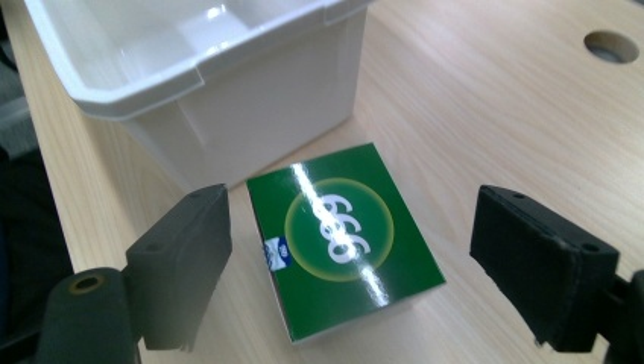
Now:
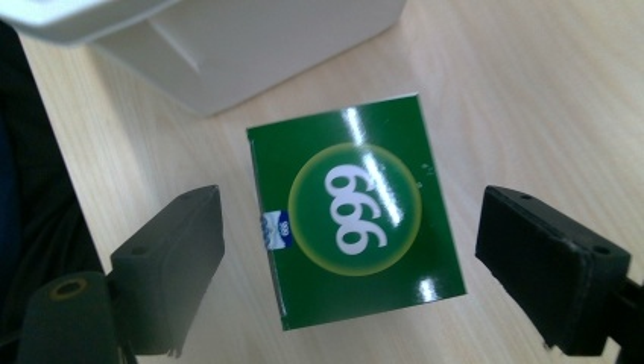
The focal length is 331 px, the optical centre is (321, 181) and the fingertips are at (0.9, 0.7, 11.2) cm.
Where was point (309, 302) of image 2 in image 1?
[310, 311]
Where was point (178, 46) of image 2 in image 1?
[193, 124]
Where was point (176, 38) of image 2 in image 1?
[194, 118]
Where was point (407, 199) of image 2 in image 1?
[381, 214]
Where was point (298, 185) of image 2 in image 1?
[291, 215]
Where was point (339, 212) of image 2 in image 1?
[327, 230]
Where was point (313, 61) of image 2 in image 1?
[292, 146]
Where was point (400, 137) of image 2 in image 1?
[367, 171]
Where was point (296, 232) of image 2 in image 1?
[294, 252]
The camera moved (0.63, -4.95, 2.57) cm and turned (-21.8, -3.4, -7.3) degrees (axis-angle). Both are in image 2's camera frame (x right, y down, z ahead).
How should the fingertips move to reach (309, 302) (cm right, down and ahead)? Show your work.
Same point in image 1: (310, 311)
Lens distortion: small
Without the rotation = (310, 311) rotated by (21.8, 3.4, 7.3) degrees = (322, 178)
Parallax in y = 178 − 302 = -124 px
Pixels from centre = 178 − 181 = -3 px
Depth = (focal length × move down − pixels from centre × move ahead) ÷ parallax = (331 × (-4.95) − (-3) × 2.57) ÷ (-124) = (-1638.45 − (-7.71)) ÷ (-124) = -1630.74 ÷ (-124) = 13.2 cm
Right of the camera = (x − centre x) × depth ÷ focal length = (309 − 321) × 13.2 ÷ 331 = -0.5 cm
Down from the camera = (y − centre y) × depth ÷ focal length = (302 − 181) × 13.2 ÷ 331 = 4.8 cm
Offset = (right, down, depth) − fingertips = (-0.5, 4.8, 13.2) − (0.9, 0.7, 11.2) = (-1.4, 4.1, 2.0) cm
Between the fingers? no
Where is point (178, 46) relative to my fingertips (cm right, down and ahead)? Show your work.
Same point in image 1: (193, 124)
Lens distortion: small
Without the rotation = (193, 124) rotated by (21.8, 3.4, 7.3) degrees = (214, -37)
Parallax in y = -37 − 46 = -83 px
Pixels from centre = -37 − 181 = -218 px
Depth = (focal length × move down − pixels from centre × move ahead) ÷ parallax = (331 × (-4.95) − (-218) × 2.57) ÷ (-83) = (-1638.45 − (-560.26)) ÷ (-83) = -1078.19 ÷ (-83) = 13.0 cm
Right of the camera = (x − centre x) × depth ÷ focal length = (178 − 321) × 13.0 ÷ 331 = -5.6 cm
Down from the camera = (y − centre y) × depth ÷ focal length = (46 − 181) × 13.0 ÷ 331 = -5.3 cm
Offset = (right, down, depth) − fingertips = (-5.6, -5.3, 13.0) − (0.9, 0.7, 11.2) = (-6.5, -6.0, 1.8) cm
Between the fingers? no
